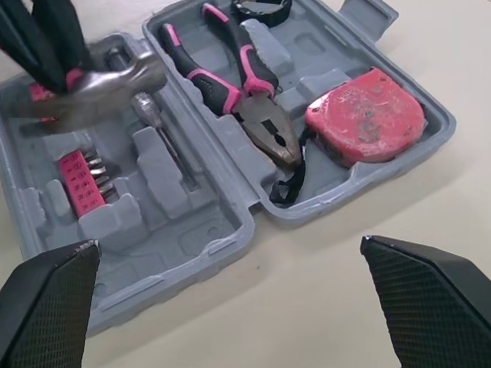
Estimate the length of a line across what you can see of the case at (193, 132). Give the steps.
Physical size: about 25.5 cm
Opposite edges: (16, 227), (382, 33)
Apparent size = sqrt((382 - 16)^2 + (227 - 33)^2) = 414 px
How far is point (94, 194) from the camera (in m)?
0.228
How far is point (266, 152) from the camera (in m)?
0.235
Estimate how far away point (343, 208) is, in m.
0.224
